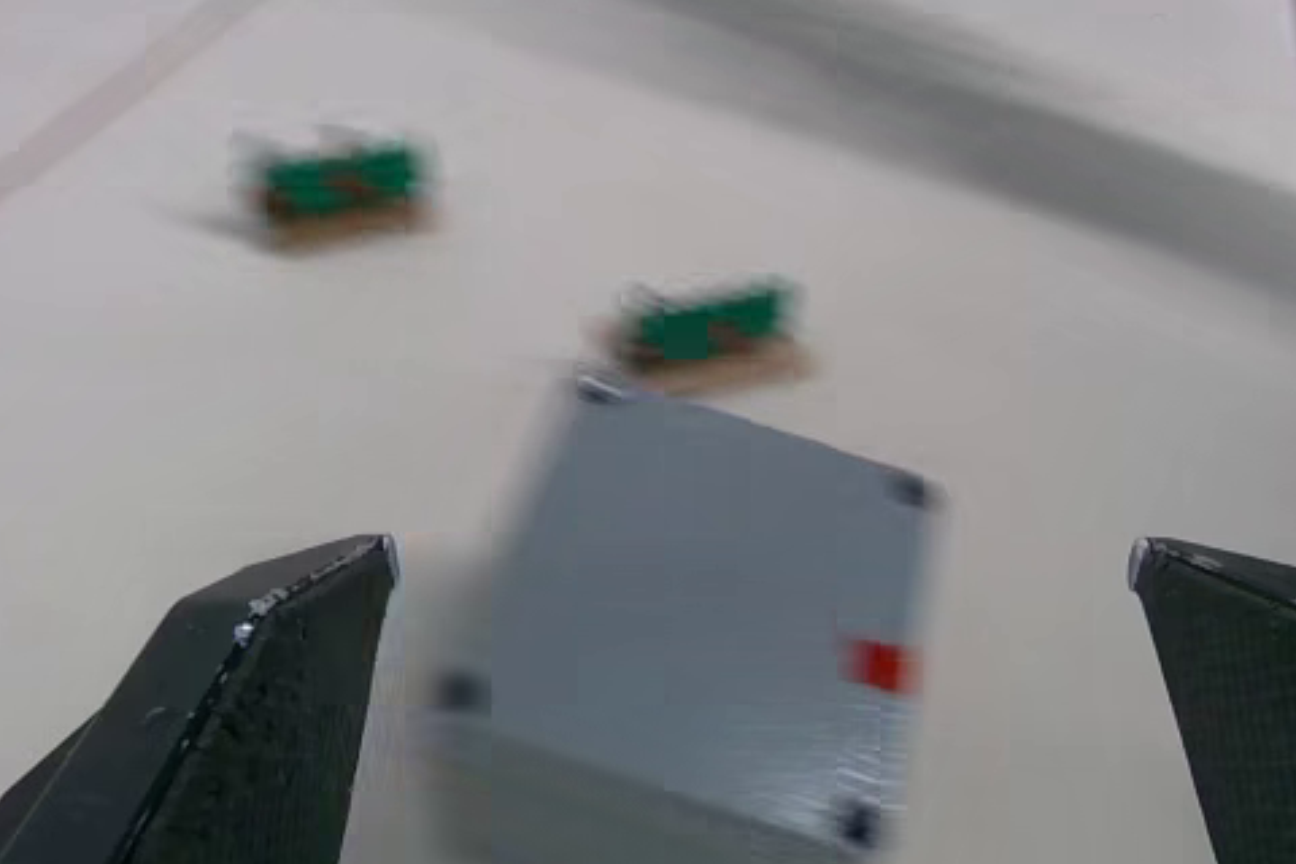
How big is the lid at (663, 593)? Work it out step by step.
Real span ≈ 6.7 cm
Edge pixels: (513, 548), (911, 669)
Span in pixels = √((911 − 513)² + (669 − 548)²) = 416 px
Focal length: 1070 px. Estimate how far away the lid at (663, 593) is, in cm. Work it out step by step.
Depth = focal length × real span ÷ span in pixels = 1070 × 6.7 ÷ 416 = 17.2 cm
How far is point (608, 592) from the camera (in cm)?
17.2
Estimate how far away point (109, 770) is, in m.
0.06
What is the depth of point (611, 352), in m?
0.29
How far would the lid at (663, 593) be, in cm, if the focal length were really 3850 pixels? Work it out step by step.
Depth = focal length × real span ÷ span in pixels = 3850 × 6.7 ÷ 416 = 62.0 cm
